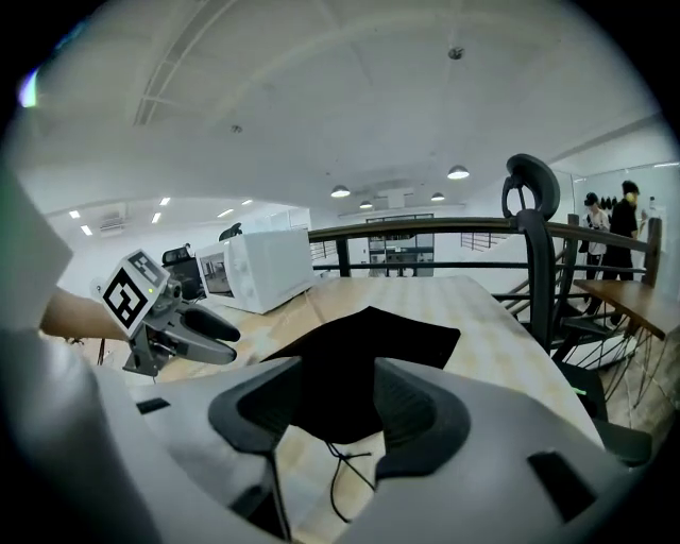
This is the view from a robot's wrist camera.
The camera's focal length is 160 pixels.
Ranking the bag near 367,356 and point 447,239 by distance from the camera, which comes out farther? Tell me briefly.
Comparing the bag near 367,356 with point 447,239, the object at greater depth is point 447,239.

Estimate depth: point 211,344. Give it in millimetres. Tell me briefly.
From the viewpoint of this photo, point 211,344 is 163 mm away.

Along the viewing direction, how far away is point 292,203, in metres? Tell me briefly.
In camera coordinates, point 292,203 has a depth of 4.189 m.

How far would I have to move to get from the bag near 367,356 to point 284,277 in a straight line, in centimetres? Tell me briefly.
A string stretched from the bag near 367,356 to point 284,277 would measure 37.5 cm.

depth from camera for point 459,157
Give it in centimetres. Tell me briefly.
Point 459,157 has a depth from the camera of 311.2 cm.

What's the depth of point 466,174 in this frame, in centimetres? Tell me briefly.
Looking through the camera, point 466,174 is about 265.6 cm away.

